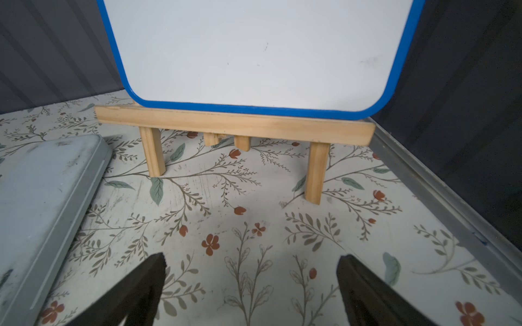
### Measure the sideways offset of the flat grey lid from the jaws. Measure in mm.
left 198

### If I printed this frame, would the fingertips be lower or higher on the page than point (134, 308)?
higher

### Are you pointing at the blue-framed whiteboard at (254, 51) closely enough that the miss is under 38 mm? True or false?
false

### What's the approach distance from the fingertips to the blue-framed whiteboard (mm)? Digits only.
81

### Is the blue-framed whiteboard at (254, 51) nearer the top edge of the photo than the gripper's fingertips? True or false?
true

